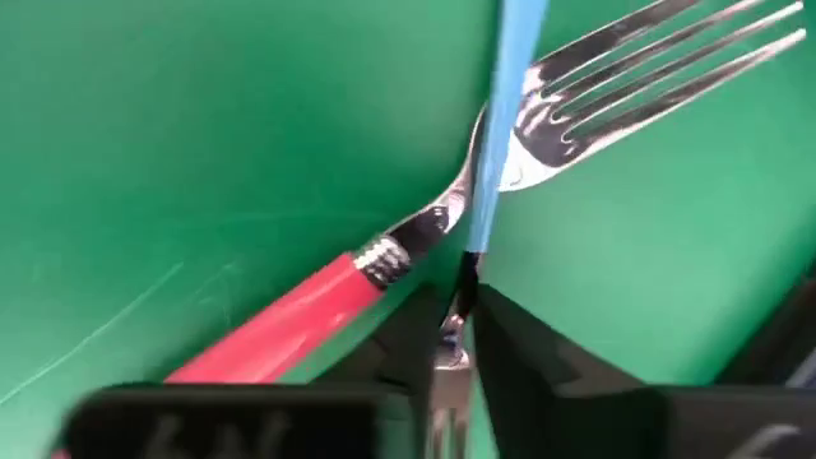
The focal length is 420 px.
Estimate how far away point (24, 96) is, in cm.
6.4
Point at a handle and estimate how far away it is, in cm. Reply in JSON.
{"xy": [262, 349], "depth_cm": 8.4}
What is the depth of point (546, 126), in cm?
8.5
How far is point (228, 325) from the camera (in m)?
0.083
